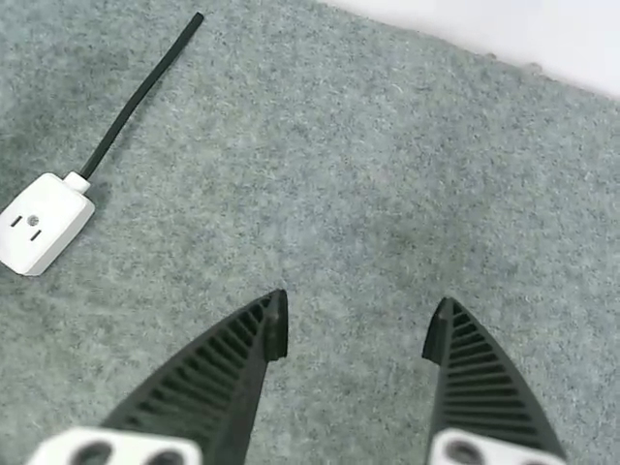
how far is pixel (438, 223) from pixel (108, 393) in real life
Around 21.8 cm
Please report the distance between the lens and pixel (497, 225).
Around 29.4 cm
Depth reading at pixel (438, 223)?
Around 28.6 cm
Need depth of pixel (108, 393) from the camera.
Around 23.4 cm
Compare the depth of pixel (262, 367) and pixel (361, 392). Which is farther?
Pixel (361, 392)
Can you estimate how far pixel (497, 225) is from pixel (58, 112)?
Around 28.2 cm
